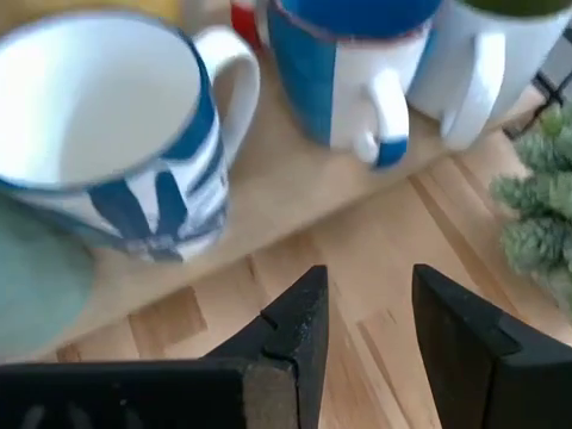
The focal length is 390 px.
camera to the blue mug at (61,123) distance pls
No need to be exact. Don't use digits. sixteen centimetres
Report the horizontal and vertical correction that brings the gripper in line with the blue mug at (61,123). No need to be exact. Don't use digits. left: twelve centimetres, up: four centimetres
You're trying to reach the teal mug at (22,269). Move left or right? left
How far forward must the end effector still travel before its fingertips draw even with the teal mug at (22,269)? No need to be exact. Don't use digits. four centimetres
